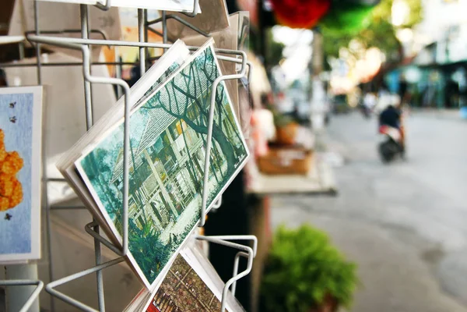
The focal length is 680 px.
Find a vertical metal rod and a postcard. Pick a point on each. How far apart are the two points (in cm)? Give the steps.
Vertical metal rod: pixel (89, 124), depth ≈ 43.2 cm
Postcard: pixel (166, 164), depth ≈ 43.9 cm
Difference across the image ≈ 5.5 cm
Depth difference = 43.9 − 43.2 = 0.7 cm
Distance = √(difference across the image² + depth difference²) = √(5.5² + 0.7²) = 5.5 cm
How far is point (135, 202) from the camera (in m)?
0.431
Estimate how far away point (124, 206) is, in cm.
42.1
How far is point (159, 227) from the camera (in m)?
0.438
